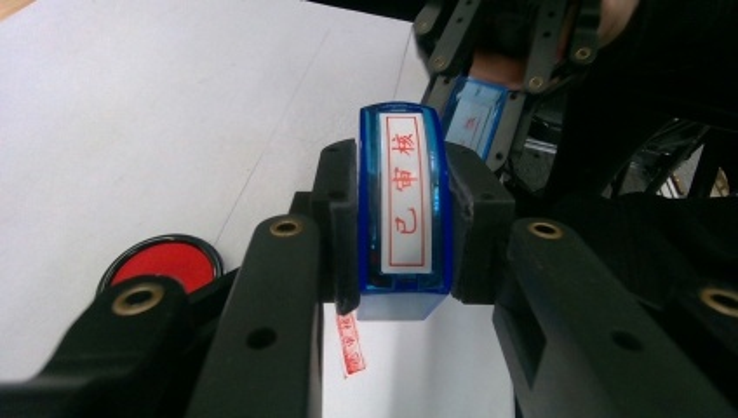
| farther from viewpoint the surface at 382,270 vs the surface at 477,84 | the surface at 477,84 |
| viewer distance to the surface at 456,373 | 21.7 cm |
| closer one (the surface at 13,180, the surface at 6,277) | the surface at 6,277 |
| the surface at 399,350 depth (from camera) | 22.1 cm |
